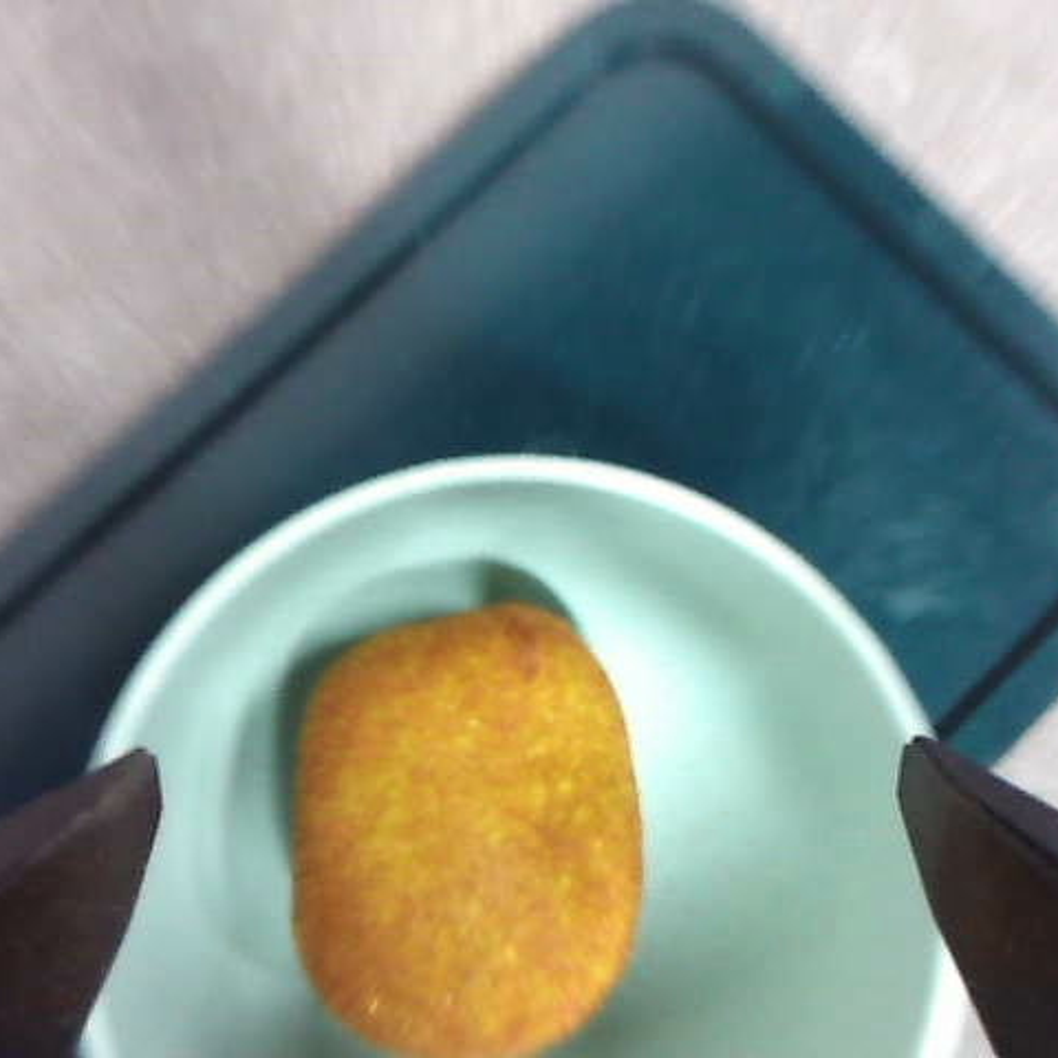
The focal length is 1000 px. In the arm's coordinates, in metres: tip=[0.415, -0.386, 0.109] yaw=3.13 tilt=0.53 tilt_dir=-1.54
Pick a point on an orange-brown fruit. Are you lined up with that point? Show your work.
Orange-brown fruit: pixel (468, 827)
Where the gripper would land: (545, 758)
Error right in the picture ~ -0.012 m
Error up in the picture ~ -0.010 m
Picture right, in the arm's axes = (cos(yaw), sin(yaw)) = (cos(3.13), sin(3.13)) = (-1.000, 0.012)
Picture up, in the arm's axes = (-sin(yaw), cos(yaw)) = (-0.012, -1.000)
Move = error right * picture right + error up * picture up = -0.012 * (-1.000, 0.012) + (-0.010) * (-0.012, -1.000) = (0.012, 0.010) m
New position = tip + move = (0.415, -0.386) + (0.012, 0.010) = (0.427, -0.376) m
Distance to move = sqrt(0.012**2 + 0.010**2) = 0.016 m
Lined up (within 0.02 m)? 0.016 < 0.02, so yes
